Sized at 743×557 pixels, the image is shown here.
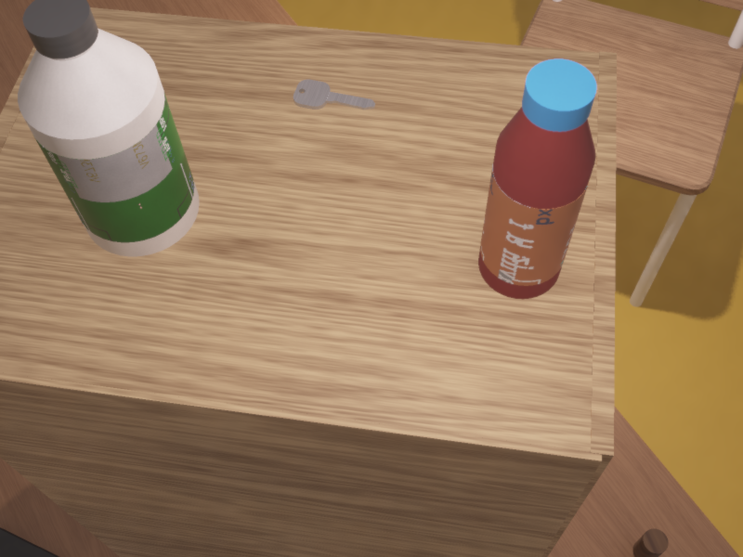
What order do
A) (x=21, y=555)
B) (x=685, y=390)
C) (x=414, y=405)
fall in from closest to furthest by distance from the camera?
1. (x=414, y=405)
2. (x=21, y=555)
3. (x=685, y=390)

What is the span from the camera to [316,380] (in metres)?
0.454

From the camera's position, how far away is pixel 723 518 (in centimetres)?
171.6

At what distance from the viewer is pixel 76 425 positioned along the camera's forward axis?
1.666ft

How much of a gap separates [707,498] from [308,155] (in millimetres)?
1501

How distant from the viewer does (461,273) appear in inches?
19.12

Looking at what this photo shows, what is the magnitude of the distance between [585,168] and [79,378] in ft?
0.930

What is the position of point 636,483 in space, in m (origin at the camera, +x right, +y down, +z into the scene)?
(0.307, 0.237, 0.986)

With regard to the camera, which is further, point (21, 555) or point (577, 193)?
point (21, 555)

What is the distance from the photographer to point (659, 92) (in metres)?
1.694

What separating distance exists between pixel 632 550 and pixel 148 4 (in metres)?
1.114

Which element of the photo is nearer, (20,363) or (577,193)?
(577,193)

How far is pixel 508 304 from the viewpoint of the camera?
0.475 m

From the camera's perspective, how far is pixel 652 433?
1.812 metres

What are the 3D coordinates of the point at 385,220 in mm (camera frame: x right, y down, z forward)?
(9, -34, 506)

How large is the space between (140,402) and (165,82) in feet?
0.745

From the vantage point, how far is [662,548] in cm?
90.3
